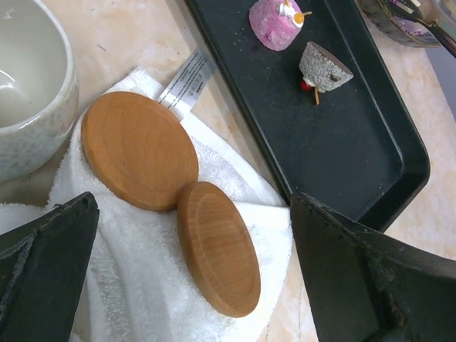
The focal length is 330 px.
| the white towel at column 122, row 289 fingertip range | 5 cm |
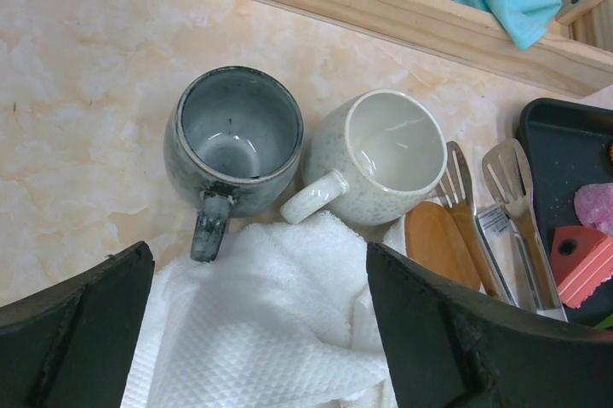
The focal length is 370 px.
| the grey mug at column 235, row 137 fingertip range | 18 cm |
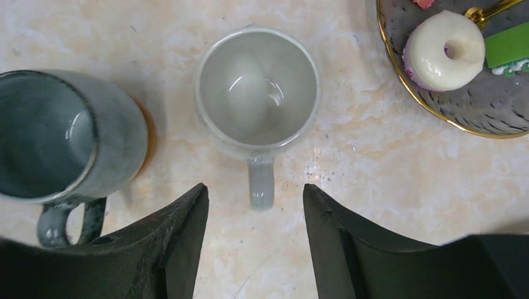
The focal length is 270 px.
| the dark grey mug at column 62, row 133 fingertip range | 19 cm |
